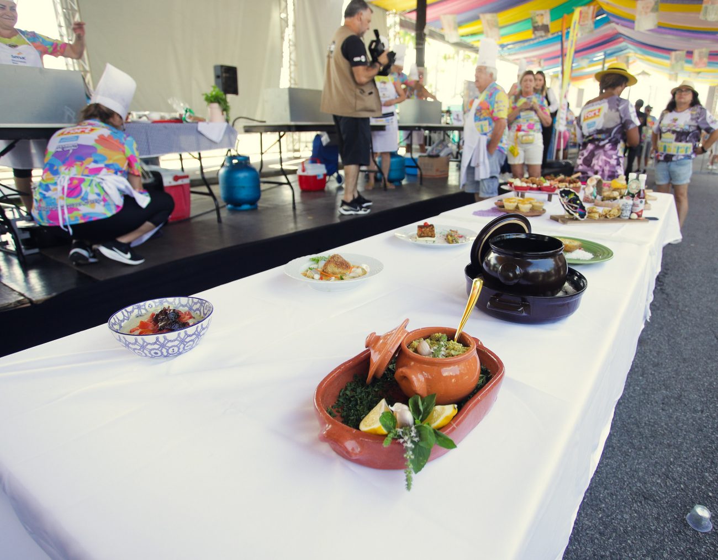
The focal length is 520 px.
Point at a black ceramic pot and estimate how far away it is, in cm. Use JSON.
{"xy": [527, 302], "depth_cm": 108.0}
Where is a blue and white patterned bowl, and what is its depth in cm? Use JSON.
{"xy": [165, 338], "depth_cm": 95.1}
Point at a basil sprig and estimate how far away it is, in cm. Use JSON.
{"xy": [416, 435], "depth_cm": 68.1}
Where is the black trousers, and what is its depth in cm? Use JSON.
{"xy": [126, 219], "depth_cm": 281.8}
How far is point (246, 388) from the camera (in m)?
0.899
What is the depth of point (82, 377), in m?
0.931
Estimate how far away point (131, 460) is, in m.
0.748
